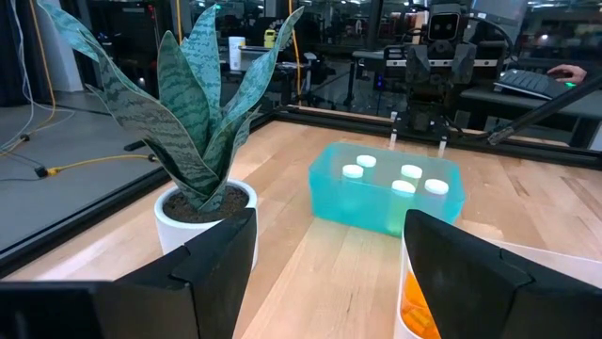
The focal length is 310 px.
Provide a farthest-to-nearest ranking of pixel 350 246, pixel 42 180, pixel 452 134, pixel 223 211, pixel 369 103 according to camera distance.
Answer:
1. pixel 369 103
2. pixel 42 180
3. pixel 452 134
4. pixel 350 246
5. pixel 223 211

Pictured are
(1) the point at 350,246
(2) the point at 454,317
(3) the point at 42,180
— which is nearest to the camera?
(2) the point at 454,317

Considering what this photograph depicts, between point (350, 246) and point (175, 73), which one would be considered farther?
point (350, 246)

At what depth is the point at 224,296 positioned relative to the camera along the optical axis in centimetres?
7.9

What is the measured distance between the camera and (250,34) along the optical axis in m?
2.66

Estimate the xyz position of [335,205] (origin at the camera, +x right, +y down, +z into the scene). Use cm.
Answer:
(4.1, 4.3, 40.0)

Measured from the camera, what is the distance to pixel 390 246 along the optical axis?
1.230 feet

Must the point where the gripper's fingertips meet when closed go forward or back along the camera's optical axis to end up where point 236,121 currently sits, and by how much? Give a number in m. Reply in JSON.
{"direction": "forward", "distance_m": 0.154}

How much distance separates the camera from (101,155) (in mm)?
2659

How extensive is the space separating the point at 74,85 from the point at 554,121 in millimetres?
4787

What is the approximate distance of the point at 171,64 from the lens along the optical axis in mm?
222

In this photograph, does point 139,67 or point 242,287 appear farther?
point 139,67

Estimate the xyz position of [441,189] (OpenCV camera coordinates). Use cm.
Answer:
(17.3, 2.1, 38.1)

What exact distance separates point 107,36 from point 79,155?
1100 mm

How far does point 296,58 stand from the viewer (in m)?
2.56

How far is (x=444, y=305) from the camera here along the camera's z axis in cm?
8.0

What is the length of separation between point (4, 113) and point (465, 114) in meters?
4.76

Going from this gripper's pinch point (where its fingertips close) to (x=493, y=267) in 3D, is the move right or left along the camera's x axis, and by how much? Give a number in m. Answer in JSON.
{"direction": "right", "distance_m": 0.030}

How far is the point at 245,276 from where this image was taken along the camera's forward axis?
0.10 meters

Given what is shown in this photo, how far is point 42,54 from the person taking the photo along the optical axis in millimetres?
3496

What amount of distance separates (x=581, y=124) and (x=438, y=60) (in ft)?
2.08

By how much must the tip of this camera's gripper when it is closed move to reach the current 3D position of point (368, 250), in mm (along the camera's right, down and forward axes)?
(67, 75, 256)

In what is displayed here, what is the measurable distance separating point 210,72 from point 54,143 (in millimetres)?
3444

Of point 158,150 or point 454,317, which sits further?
point 158,150

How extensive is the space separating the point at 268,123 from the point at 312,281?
1.825ft

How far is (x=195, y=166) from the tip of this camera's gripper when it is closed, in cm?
17.6

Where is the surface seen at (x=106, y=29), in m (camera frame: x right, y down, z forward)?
(-1.759, -1.274, 2.684)
